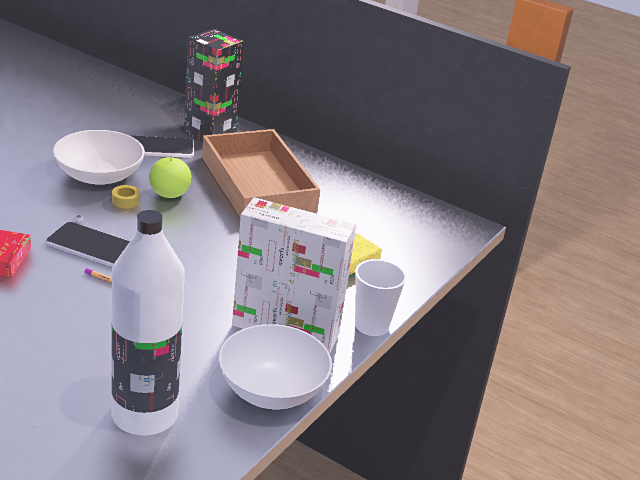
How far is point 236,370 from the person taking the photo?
4.713 feet

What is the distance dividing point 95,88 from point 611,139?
2739mm

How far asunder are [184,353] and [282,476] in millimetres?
1095

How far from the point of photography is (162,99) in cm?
216.8

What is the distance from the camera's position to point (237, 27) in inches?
85.00

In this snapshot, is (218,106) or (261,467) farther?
(218,106)

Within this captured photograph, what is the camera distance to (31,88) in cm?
214.2

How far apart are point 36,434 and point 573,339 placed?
6.928 ft

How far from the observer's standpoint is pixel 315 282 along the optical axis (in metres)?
1.459

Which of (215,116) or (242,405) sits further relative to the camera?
(215,116)

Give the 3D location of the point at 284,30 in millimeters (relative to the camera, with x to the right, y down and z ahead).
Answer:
(-73, -431, 2094)

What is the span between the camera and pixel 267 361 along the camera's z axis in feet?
4.822

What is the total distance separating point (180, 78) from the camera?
2311 mm

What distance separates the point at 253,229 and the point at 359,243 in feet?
1.060

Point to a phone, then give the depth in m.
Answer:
(87, 243), 1.673 m

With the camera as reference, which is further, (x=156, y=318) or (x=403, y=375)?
(x=403, y=375)

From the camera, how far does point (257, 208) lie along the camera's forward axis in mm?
1456

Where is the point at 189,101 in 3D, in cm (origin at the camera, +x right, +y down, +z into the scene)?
(-25.7, -27.3, 200.6)
